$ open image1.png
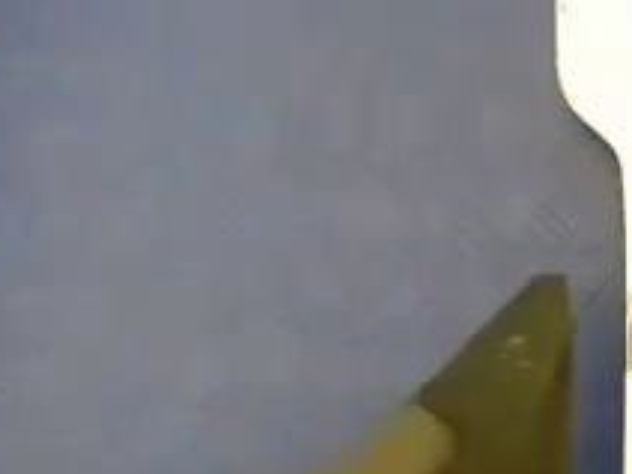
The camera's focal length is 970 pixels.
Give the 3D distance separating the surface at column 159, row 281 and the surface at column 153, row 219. 0.9 centimeters.
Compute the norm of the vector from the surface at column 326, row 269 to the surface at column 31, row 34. 6.3 centimeters.
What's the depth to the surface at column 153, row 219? 15.1 centimeters.
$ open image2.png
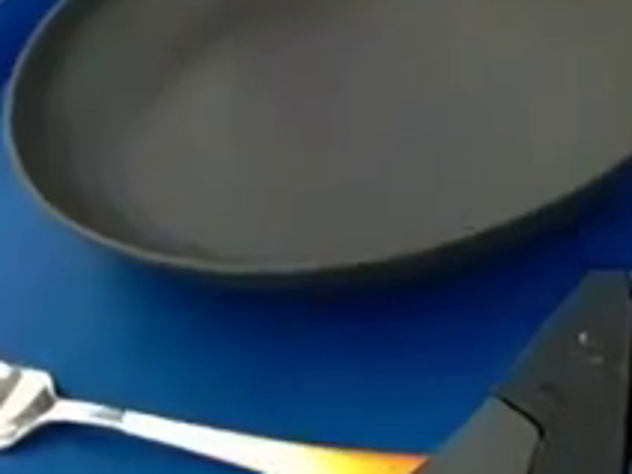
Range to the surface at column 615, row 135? 29.9 centimeters.
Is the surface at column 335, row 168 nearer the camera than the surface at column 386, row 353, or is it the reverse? The surface at column 386, row 353.
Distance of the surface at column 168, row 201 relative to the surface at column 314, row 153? 5.1 centimeters.
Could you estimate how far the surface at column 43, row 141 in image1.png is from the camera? 15.9 centimeters.
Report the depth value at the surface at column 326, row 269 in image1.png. 14.1 centimeters.
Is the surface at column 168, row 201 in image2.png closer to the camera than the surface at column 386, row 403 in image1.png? No.
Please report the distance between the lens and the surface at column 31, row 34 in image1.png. 16.3 centimeters.
